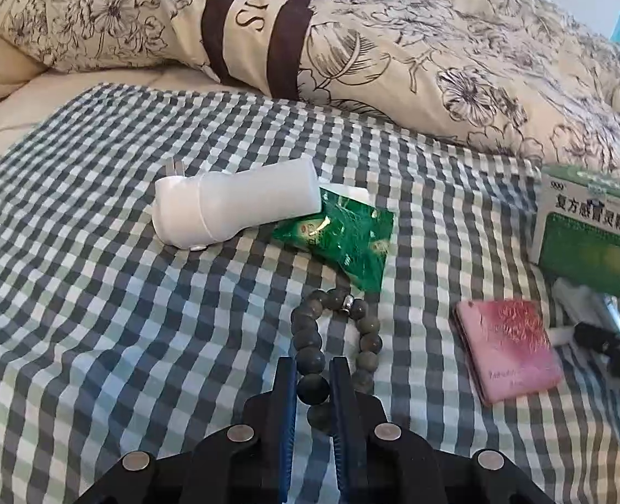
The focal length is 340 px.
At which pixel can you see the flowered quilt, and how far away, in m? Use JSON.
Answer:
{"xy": [433, 59], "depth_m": 0.324}

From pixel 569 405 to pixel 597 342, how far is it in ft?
0.176

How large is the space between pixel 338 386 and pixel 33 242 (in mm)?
226

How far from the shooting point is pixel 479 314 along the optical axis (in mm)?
190

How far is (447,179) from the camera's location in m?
0.293

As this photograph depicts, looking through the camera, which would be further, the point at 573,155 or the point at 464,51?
the point at 464,51

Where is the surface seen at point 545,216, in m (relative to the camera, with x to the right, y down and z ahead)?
(0.182, -0.031, 0.216)

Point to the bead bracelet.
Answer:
(322, 335)

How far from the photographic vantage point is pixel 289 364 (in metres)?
0.110

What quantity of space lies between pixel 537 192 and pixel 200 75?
17.12 inches

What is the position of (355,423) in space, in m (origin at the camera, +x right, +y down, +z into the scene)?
(0.011, 0.042, 0.075)

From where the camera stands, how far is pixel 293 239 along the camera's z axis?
0.632 ft

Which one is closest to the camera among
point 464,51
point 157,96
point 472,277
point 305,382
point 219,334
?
point 305,382

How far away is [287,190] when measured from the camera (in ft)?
0.607

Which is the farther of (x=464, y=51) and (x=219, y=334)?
(x=464, y=51)

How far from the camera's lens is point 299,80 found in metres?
0.329

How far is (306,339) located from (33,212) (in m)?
0.231

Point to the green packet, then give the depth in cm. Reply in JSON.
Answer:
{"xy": [338, 238], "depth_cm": 19.8}

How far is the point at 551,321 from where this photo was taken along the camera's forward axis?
0.203 meters

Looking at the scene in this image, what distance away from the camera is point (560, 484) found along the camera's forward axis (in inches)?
4.63
